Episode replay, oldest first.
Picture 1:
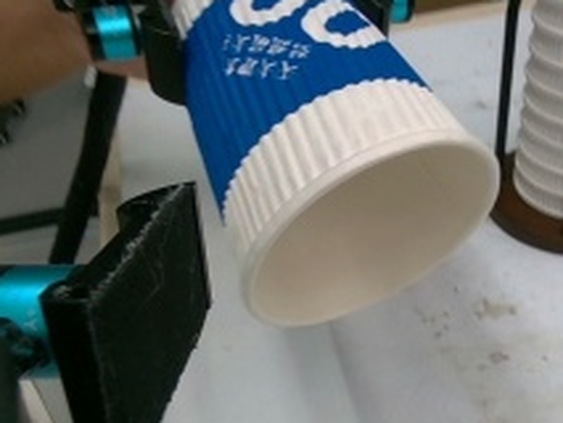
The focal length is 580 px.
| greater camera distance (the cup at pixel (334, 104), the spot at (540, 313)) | the spot at (540, 313) |
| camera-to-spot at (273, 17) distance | 15.0 cm |
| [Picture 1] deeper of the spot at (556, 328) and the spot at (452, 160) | the spot at (556, 328) |
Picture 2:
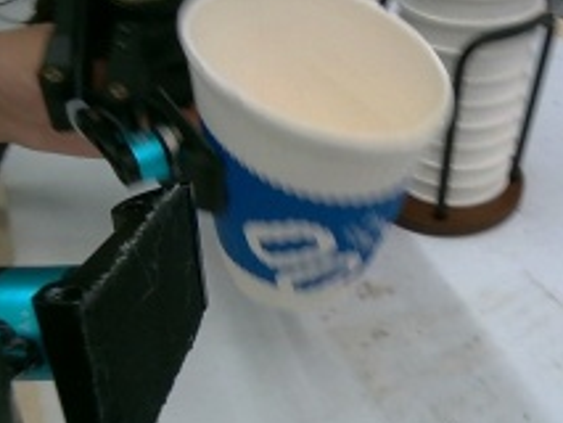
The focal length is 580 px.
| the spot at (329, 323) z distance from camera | 30.5 cm |
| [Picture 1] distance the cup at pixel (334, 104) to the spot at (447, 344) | 17.4 cm |
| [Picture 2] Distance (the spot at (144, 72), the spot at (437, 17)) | 15.3 cm |
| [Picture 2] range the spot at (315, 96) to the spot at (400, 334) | 14.8 cm |
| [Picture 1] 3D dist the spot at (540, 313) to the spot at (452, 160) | 17.2 cm |
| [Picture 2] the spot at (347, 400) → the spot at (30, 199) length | 26.3 cm |
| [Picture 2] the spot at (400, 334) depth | 29.4 cm |
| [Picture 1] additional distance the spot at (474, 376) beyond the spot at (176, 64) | 7.5 cm |
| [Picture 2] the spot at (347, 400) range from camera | 26.8 cm |
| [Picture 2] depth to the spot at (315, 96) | 20.2 cm |
